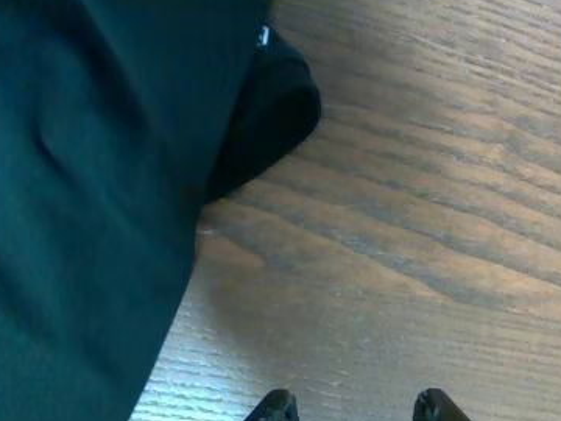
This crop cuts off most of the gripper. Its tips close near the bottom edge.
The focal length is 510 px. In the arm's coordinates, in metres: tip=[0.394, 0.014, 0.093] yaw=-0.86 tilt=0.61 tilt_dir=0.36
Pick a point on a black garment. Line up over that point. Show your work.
Black garment: pixel (58, 70)
Where the gripper would land: (292, 353)
Error right in the picture: about -0.079 m
Error up in the picture: about 0.091 m
Picture right, in the arm's axes = (cos(yaw), sin(yaw)) = (cos(-0.86), sin(-0.86)) = (0.652, -0.758)
Picture up, in the arm's axes = (-sin(yaw), cos(yaw)) = (0.758, 0.652)
Move = error right * picture right + error up * picture up = -0.079 * (0.652, -0.758) + 0.091 * (0.758, 0.652) = (0.017, 0.119) m
Target = tip + move = (0.394, 0.014) + (0.017, 0.119) = (0.411, 0.133) m
Distance to move = sqrt(0.017^2 + 0.119^2) = 0.120 m
Lined up already (within 0.02 m)? 0.120 >= 0.02, so no
